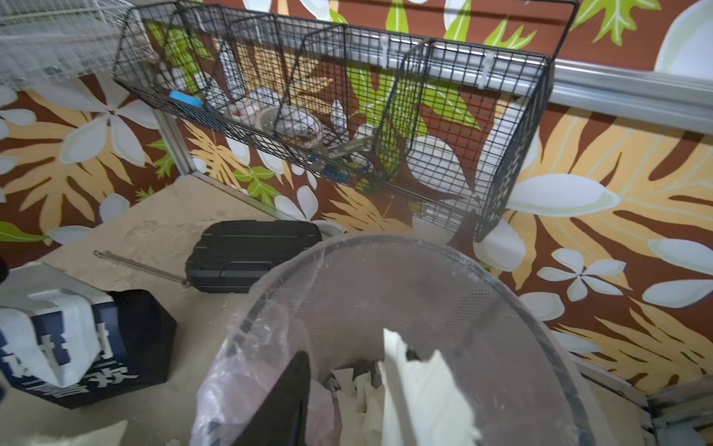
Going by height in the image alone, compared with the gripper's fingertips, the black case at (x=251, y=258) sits higher.
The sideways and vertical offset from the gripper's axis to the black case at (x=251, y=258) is 20.1 cm to the left and 18.3 cm down.
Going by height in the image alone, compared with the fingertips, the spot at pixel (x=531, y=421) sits lower.
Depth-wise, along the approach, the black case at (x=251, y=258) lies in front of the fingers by 33.3 cm.
